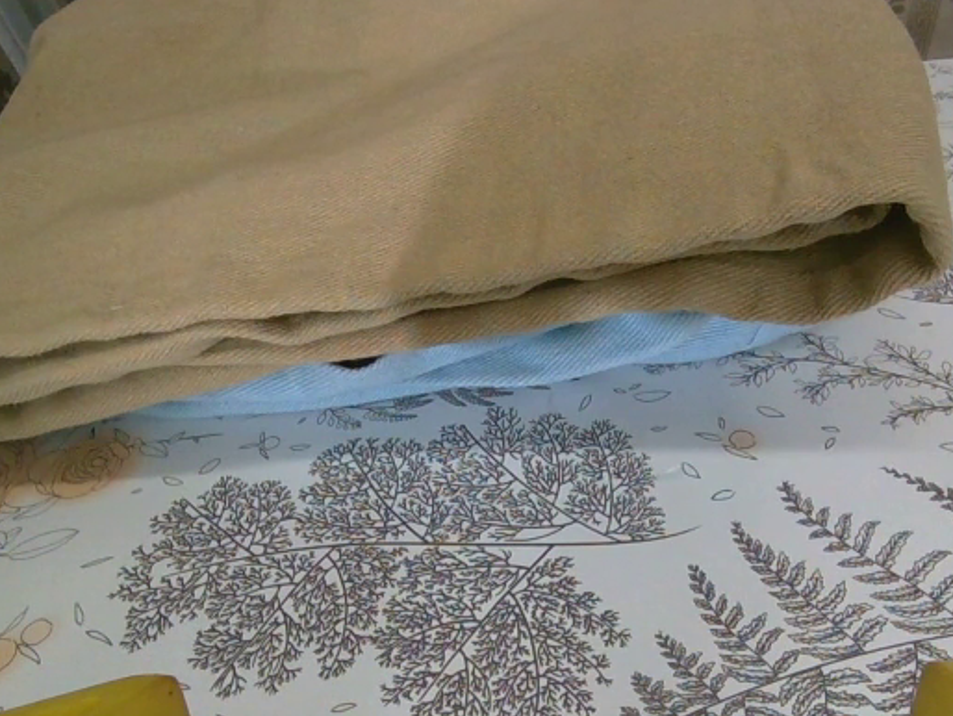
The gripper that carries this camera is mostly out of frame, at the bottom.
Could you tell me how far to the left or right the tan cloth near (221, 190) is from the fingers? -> 8.7 centimetres to the left
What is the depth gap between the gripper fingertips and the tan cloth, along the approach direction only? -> 13.7 centimetres
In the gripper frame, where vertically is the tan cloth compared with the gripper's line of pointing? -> 4.8 centimetres up
